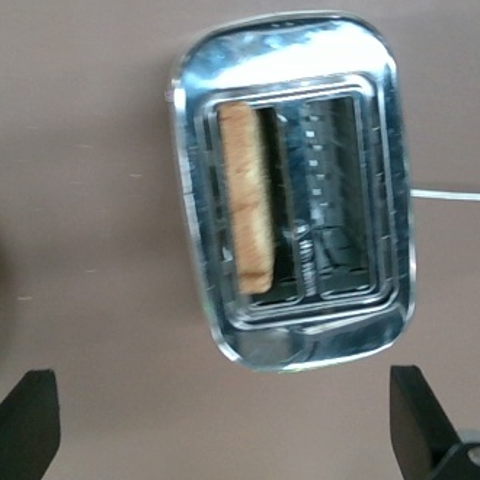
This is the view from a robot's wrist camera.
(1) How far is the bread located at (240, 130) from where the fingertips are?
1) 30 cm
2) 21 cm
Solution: 2) 21 cm
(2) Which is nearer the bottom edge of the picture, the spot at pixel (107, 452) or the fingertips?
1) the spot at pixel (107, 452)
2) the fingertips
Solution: 1) the spot at pixel (107, 452)
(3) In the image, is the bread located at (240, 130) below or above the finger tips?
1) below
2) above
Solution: 2) above
